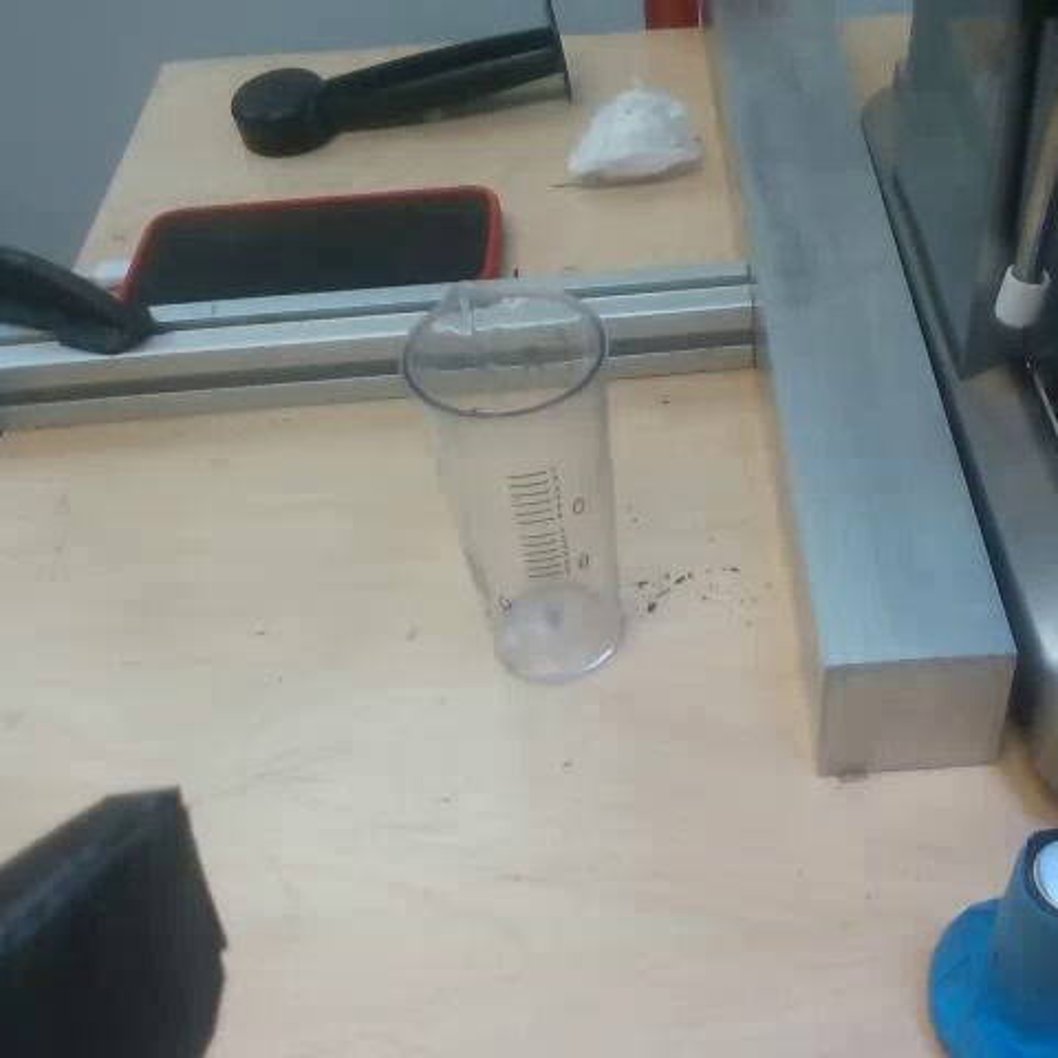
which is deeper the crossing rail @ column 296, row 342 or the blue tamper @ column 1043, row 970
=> crossing rail
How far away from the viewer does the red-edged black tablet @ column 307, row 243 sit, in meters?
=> 0.553
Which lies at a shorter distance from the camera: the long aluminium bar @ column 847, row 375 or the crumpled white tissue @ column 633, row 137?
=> long aluminium bar
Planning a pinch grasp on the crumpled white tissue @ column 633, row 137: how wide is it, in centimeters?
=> 5.1
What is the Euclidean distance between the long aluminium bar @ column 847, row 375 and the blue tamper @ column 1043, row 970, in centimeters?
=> 19.9
